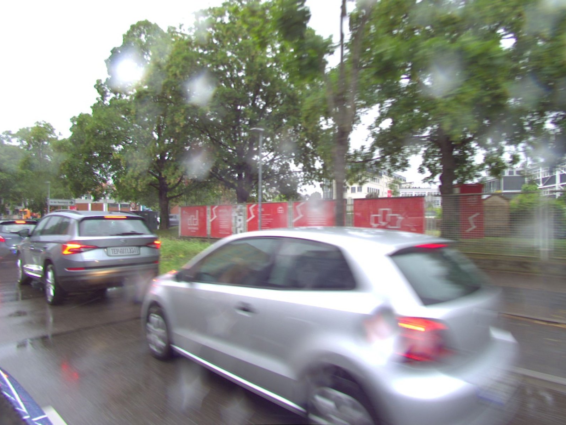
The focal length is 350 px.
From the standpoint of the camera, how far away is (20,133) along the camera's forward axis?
45.1 meters

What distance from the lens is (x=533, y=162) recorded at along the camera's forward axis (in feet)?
46.3

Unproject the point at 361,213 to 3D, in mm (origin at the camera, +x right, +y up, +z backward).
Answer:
(2457, -30, -11009)

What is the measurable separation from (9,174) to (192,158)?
82.3ft

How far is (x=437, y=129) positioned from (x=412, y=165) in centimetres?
341

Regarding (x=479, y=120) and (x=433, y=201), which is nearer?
(x=479, y=120)

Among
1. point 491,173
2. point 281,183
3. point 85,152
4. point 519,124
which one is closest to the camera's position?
point 519,124

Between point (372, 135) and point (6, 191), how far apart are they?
3405cm

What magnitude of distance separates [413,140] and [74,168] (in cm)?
1752

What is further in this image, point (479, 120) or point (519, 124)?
point (519, 124)

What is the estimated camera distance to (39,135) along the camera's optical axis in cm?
4452

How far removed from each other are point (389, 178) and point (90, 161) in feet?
51.6

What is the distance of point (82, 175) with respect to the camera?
1953 centimetres

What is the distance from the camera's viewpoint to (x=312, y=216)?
12269 millimetres

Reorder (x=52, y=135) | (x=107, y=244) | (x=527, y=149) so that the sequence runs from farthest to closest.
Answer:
(x=52, y=135)
(x=527, y=149)
(x=107, y=244)

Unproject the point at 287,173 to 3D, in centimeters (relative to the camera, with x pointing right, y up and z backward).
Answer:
(30, 223, -2062)

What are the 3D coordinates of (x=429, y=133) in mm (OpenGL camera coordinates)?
(5185, 2690, -12285)

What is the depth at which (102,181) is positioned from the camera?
73.8 feet

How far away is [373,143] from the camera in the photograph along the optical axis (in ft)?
42.2

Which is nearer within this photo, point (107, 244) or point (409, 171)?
point (107, 244)

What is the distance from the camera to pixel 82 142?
19677 millimetres

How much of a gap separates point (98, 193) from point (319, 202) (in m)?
21.4

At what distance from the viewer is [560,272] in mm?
7798
